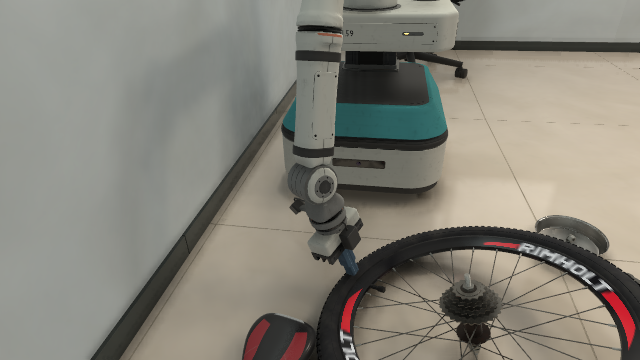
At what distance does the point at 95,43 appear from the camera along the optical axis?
62.6cm

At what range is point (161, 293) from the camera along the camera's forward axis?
0.849 m

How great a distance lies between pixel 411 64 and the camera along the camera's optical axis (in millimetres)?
1335

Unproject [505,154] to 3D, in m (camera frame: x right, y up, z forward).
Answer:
(0.621, 0.085, 1.351)

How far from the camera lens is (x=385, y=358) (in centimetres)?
71.3

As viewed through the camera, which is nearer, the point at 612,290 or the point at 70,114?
the point at 70,114

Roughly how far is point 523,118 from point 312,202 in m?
1.265

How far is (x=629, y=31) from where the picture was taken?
2.359 meters

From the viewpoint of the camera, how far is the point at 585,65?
7.227 ft

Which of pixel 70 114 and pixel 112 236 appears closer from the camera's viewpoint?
pixel 70 114

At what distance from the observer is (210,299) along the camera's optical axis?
2.757 feet

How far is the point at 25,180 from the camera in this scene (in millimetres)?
521

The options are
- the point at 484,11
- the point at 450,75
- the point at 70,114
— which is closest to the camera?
the point at 70,114

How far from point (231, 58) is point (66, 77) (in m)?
0.621

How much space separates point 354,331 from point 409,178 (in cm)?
45.0

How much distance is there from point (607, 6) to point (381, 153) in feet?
7.124

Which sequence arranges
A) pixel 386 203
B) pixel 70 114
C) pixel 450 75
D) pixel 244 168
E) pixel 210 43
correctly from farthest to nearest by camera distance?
1. pixel 450 75
2. pixel 244 168
3. pixel 386 203
4. pixel 210 43
5. pixel 70 114

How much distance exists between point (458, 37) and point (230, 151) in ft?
6.358

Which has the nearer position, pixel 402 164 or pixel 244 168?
pixel 402 164

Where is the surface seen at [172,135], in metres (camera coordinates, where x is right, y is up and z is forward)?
(-0.317, 0.096, 0.867)

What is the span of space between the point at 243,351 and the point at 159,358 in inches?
6.68

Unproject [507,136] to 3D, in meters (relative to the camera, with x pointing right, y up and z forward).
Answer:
(0.683, 0.158, 1.468)

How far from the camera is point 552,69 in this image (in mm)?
2156
